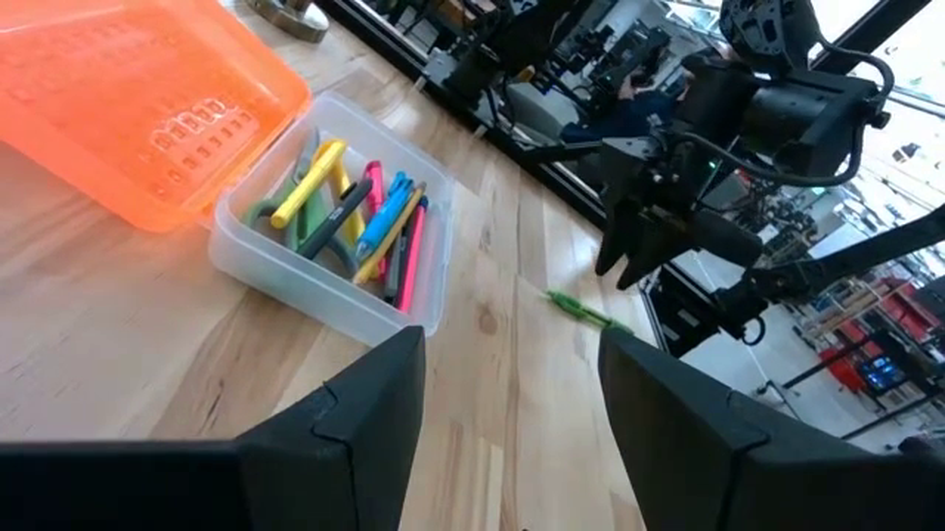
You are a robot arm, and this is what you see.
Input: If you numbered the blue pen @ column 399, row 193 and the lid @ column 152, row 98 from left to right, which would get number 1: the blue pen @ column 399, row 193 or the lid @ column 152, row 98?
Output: the lid
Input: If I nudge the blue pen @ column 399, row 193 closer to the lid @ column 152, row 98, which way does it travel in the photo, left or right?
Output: left
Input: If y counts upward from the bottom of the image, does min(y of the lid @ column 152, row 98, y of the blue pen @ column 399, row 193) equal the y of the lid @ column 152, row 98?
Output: no
